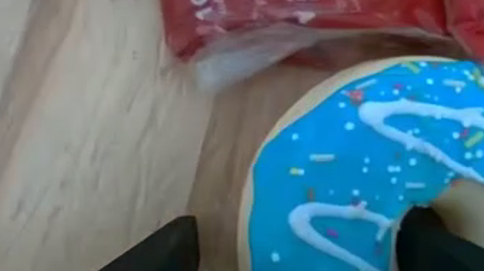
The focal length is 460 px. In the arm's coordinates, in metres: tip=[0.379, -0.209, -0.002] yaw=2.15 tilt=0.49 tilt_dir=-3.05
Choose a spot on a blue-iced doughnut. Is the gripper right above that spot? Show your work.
Blue-iced doughnut: pixel (340, 183)
Where the gripper would land: (293, 232)
Gap right in the picture ~ 0.000 m
Gap up in the picture ~ 0.011 m
Picture right, in the arm's axes = (cos(yaw), sin(yaw)) = (cos(2.15), sin(2.15)) = (-0.547, 0.837)
Picture up, in the arm's axes = (-sin(yaw), cos(yaw)) = (-0.837, -0.547)
Move = gap right * picture right + gap up * picture up = 0.000 * (-0.547, 0.837) + 0.011 * (-0.837, -0.547) = (-0.009, -0.006) m
New position = tip + move = (0.379, -0.209) + (-0.009, -0.006) = (0.370, -0.215) m
Distance to move = sqrt((-0.009)**2 + (-0.006)**2) = 0.011 m
Lined up (within 0.02 m)? 0.011 < 0.02, so yes
